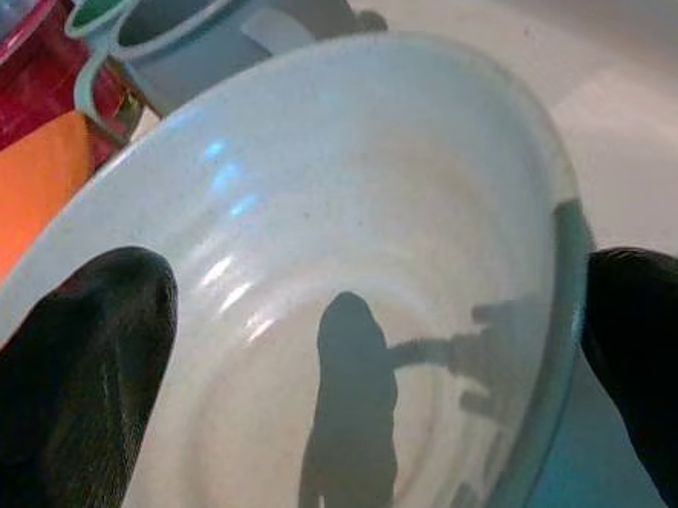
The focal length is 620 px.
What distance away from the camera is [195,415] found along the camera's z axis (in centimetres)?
17.2

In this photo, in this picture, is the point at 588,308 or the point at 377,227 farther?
the point at 377,227

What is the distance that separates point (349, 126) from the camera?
0.156 meters

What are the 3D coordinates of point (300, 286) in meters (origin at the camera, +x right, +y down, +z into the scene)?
(-0.011, 0.009, 0.175)

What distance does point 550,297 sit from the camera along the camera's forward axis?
8.6cm

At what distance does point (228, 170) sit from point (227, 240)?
0.020m

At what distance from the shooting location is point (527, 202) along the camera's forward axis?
104mm

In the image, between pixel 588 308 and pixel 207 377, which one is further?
pixel 207 377

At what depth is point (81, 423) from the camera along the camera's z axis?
0.067m

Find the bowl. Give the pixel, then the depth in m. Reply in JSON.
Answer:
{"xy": [345, 319], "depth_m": 0.165}

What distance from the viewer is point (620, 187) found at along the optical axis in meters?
0.162

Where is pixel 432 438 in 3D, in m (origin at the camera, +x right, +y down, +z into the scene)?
(0.020, 0.039, 0.133)

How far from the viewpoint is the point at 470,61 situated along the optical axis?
0.116 meters

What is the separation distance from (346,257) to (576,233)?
0.087 m

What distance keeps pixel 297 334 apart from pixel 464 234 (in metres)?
0.060

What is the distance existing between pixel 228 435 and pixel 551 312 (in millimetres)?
107

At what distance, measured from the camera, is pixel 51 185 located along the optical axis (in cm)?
27.6
